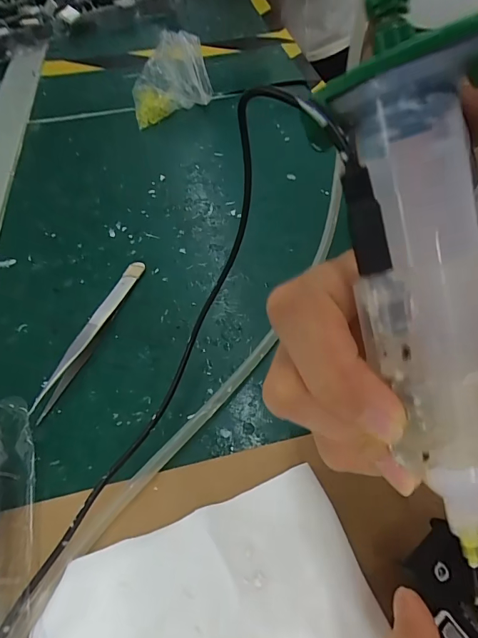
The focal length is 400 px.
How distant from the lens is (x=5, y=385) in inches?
8.76

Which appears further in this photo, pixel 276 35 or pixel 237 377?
pixel 276 35

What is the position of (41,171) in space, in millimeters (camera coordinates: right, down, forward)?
(-170, -126, 345)

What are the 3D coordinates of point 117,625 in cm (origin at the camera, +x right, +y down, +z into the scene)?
(-4.5, 11.3, 14.8)

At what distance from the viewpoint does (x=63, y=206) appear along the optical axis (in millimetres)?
314

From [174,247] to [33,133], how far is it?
0.224 metres

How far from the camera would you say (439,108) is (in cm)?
9.4

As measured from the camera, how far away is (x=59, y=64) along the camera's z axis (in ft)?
1.575

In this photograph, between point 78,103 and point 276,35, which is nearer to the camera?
point 78,103

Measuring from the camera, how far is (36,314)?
253 millimetres

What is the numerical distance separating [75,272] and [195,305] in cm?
9.0

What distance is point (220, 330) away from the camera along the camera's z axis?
234 millimetres

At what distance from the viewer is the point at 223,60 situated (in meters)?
0.467

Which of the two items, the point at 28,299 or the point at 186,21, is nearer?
the point at 28,299

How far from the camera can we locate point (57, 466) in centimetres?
19.4

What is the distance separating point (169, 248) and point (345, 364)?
20.7cm

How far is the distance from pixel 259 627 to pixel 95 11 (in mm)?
682

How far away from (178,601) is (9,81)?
51.4 cm

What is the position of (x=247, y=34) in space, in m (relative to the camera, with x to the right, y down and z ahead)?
(0.011, -0.366, 0.518)

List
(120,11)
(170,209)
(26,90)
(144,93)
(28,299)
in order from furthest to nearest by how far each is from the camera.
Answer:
(120,11) > (26,90) > (144,93) > (170,209) > (28,299)

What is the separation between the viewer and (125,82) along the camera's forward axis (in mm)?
435

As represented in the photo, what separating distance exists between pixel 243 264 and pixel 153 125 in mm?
208

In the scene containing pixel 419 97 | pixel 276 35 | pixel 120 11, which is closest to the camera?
pixel 419 97
